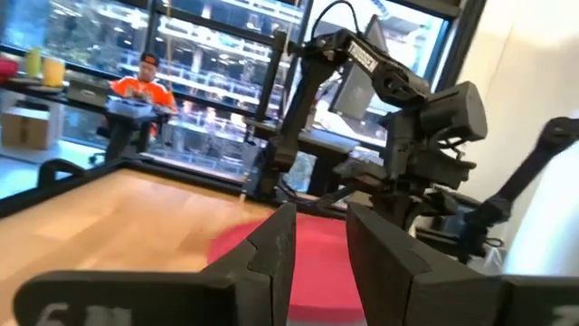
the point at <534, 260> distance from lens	283 centimeters.
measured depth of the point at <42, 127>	257 centimeters.
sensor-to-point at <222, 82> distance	323 centimeters.
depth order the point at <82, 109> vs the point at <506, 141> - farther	The point at <506, 141>.
